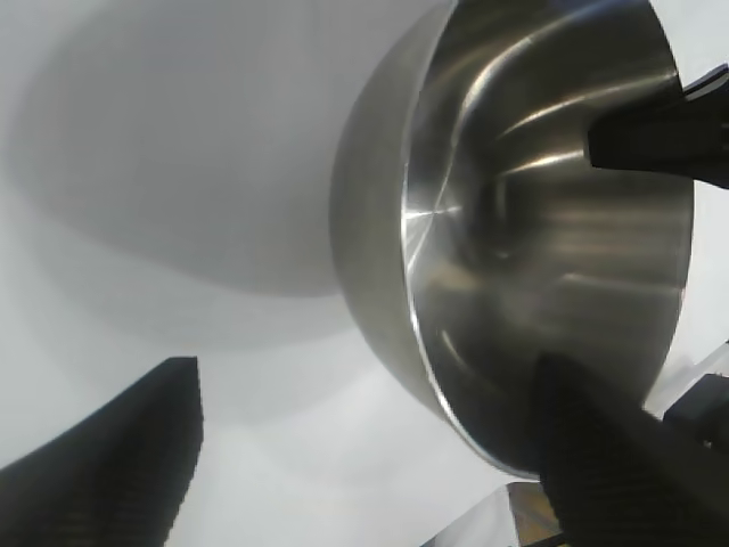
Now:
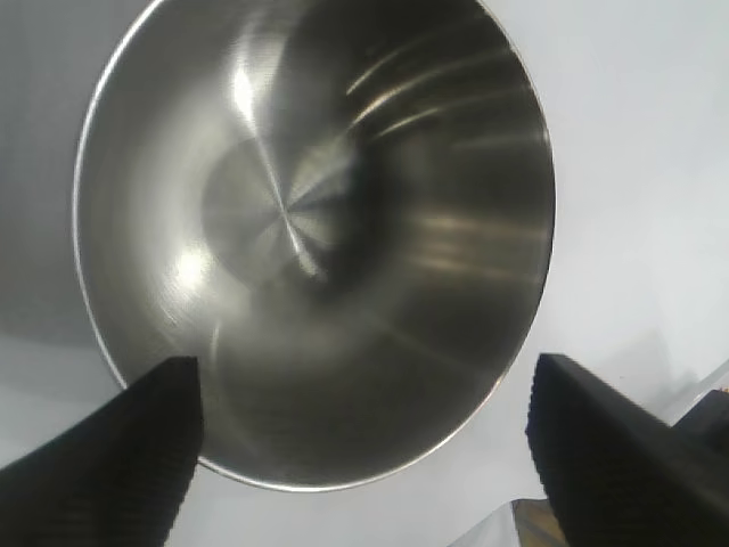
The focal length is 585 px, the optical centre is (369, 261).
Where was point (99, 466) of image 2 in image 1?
on the gripper
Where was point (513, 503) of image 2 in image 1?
[507, 486]
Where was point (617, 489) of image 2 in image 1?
on the gripper
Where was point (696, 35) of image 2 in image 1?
[695, 18]
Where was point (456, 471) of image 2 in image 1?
[451, 454]
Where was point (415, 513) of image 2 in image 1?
[410, 496]
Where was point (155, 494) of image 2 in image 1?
on the gripper
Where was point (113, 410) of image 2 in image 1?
on the gripper
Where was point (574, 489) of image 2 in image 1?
on the gripper
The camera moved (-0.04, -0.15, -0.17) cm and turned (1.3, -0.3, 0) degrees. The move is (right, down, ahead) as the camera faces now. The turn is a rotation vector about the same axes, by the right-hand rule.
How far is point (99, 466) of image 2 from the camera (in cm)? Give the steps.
In image 1: it moves with the camera, so can't triangulate
Estimated depth ≈ 8.0 cm
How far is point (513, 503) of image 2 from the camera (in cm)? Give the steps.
In image 1: (507, 486)
Lens distortion: small
Corrected for the turn = (507, 486) rotated by (-1.3, 0.3, 0) degrees = (512, 502)
Shift in x = 512 − 513 = -1 px, too small to triangulate
Estimated depth ≈ 41.1 cm
